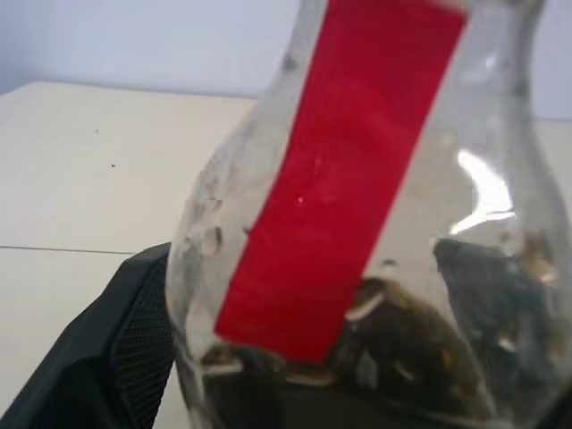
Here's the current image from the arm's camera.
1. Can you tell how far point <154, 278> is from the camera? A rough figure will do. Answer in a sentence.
Seen from the camera, point <154, 278> lies at a depth of 0.07 m.
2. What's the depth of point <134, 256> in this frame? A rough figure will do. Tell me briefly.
The picture puts point <134, 256> at a depth of 0.07 m.
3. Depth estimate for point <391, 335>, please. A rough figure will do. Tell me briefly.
The camera is separated from point <391, 335> by 0.06 m.
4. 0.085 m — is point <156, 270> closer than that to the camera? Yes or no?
Yes.
